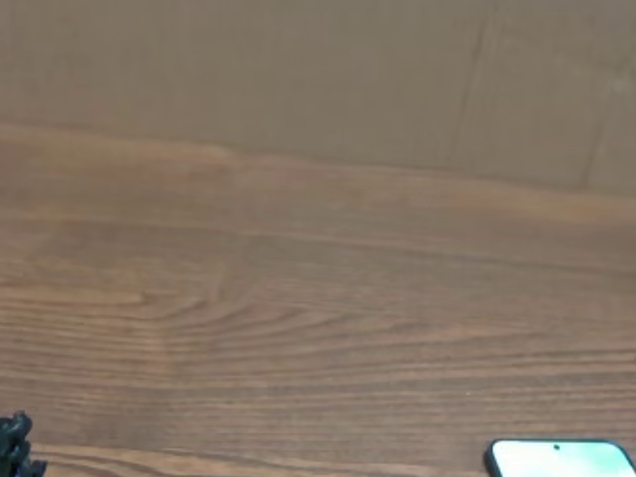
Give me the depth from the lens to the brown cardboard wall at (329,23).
56.3 cm.
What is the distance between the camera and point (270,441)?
31.1 cm.
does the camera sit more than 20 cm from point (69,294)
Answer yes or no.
Yes.
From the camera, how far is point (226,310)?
39.7 cm.
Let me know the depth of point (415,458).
31.2 cm.
